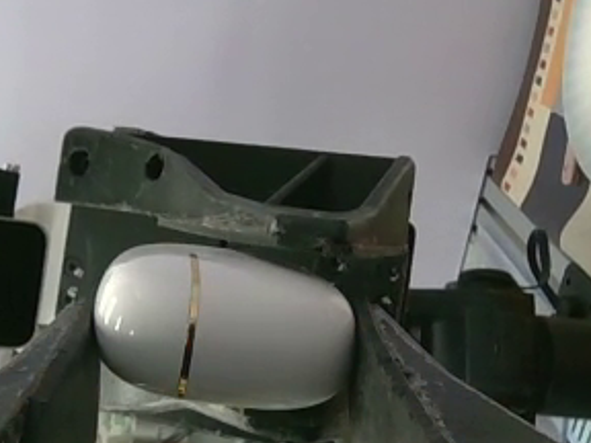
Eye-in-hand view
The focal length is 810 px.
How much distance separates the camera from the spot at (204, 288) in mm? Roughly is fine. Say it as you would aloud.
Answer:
one hundred thirty millimetres
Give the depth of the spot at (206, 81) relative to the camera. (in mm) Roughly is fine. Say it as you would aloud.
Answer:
seven hundred thirty-four millimetres
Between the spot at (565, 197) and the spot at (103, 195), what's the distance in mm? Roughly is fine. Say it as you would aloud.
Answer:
four hundred eighty-six millimetres
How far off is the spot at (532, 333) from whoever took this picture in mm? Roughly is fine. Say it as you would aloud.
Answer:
four hundred seventy-seven millimetres
